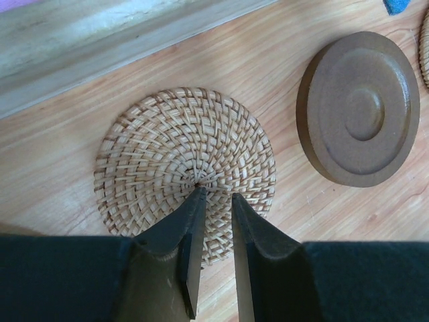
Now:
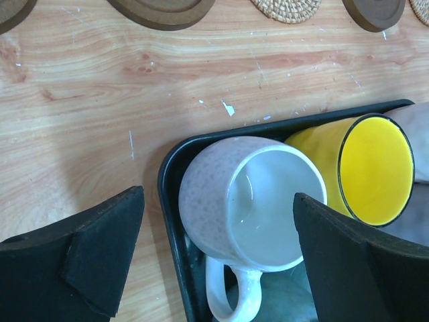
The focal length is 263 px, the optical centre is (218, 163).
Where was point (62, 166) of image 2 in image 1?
out of view
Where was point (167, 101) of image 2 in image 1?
out of view
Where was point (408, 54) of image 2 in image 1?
out of view
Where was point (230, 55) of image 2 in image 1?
out of view
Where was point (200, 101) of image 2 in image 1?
out of view
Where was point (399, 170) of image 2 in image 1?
out of view
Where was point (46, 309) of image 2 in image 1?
on the gripper
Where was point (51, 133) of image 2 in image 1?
out of view
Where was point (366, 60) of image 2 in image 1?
[367, 226]
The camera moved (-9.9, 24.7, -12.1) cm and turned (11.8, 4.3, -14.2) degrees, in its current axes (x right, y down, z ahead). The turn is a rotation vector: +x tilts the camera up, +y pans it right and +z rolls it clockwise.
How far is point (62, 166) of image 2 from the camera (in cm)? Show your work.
Same point in image 1: out of view, so can't triangulate
Depth: about 18.8 cm
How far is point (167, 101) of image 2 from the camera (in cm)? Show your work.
Same point in image 1: out of view, so can't triangulate
Depth: about 22.0 cm
